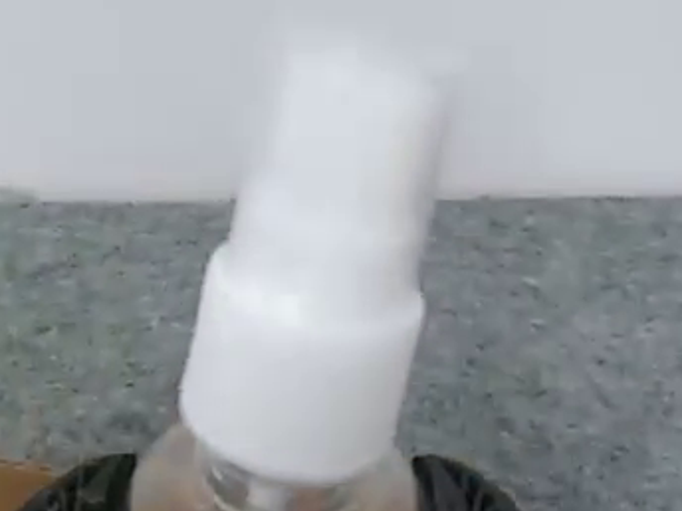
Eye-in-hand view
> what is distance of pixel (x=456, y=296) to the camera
About 301 mm.
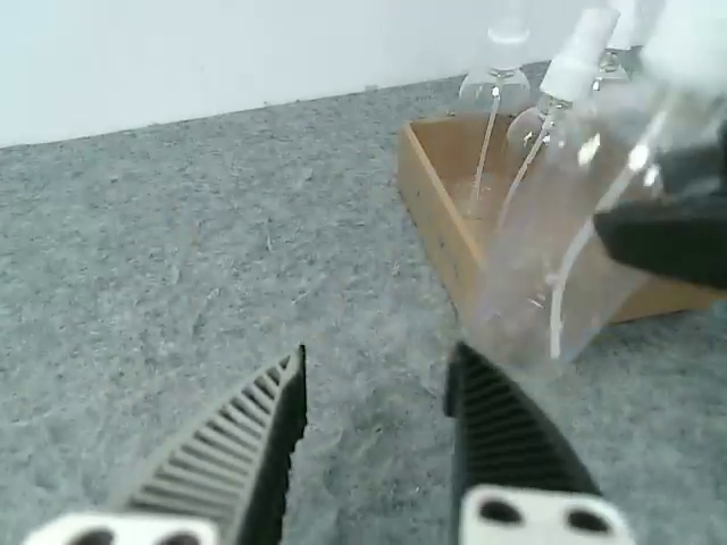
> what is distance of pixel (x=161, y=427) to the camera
About 239 mm.
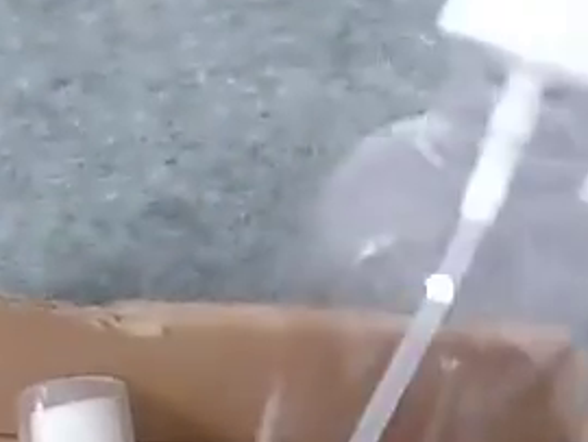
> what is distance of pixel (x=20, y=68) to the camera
About 321 mm.
